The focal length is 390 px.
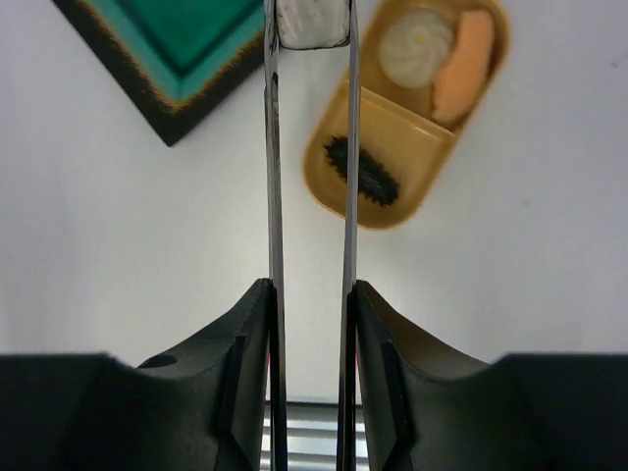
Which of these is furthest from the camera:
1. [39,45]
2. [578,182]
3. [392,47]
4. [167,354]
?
[39,45]

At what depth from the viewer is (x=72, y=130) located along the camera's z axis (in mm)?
375

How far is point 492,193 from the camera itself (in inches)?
12.83

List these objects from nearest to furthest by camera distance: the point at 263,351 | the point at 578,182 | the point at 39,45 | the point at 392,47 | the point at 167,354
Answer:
1. the point at 167,354
2. the point at 263,351
3. the point at 392,47
4. the point at 578,182
5. the point at 39,45

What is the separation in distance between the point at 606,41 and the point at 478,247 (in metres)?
0.18

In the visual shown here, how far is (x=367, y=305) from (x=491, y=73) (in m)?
0.26

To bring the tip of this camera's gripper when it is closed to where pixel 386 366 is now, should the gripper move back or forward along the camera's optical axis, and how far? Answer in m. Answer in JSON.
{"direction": "back", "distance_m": 0.068}

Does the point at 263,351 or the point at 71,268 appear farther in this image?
the point at 71,268

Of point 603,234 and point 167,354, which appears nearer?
point 167,354

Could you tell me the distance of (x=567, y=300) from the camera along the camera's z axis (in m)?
0.33

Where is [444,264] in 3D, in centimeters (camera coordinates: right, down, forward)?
(11.3, 2.2, 34.3)

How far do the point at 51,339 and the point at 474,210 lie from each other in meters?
0.46

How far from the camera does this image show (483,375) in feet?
0.14

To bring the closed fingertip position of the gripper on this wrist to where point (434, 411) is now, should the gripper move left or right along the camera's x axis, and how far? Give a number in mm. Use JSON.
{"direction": "right", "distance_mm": 17}

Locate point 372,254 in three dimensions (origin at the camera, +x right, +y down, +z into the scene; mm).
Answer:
(50, 14, 351)

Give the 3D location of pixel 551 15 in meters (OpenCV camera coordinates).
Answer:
(0.182, -0.175, 0.296)

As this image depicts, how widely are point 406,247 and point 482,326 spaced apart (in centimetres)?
10.0

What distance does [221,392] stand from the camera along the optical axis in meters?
0.07

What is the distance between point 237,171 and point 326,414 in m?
0.26

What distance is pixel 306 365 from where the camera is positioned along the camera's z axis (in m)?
0.38

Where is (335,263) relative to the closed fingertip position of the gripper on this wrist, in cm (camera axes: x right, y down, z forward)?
(1.8, 0.3, 20.9)

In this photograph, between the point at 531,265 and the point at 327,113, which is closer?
the point at 327,113

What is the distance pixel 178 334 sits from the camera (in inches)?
15.65

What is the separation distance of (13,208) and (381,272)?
388 millimetres

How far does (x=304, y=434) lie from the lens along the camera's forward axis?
15.55 inches

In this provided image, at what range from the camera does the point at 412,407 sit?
60 mm

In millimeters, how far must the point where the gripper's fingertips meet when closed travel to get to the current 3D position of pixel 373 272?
212
